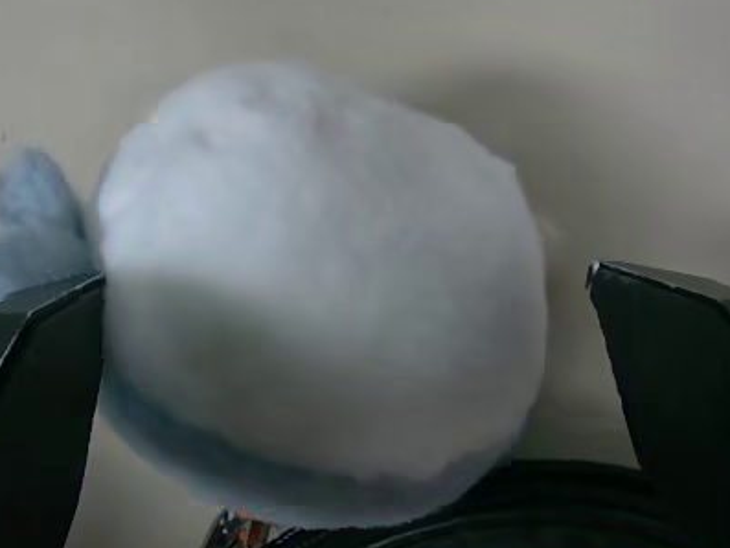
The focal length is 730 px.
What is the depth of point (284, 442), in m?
0.091
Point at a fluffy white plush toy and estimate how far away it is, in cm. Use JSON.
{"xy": [319, 258], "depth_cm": 8.8}
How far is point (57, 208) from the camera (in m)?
0.116
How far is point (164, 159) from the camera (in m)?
0.097
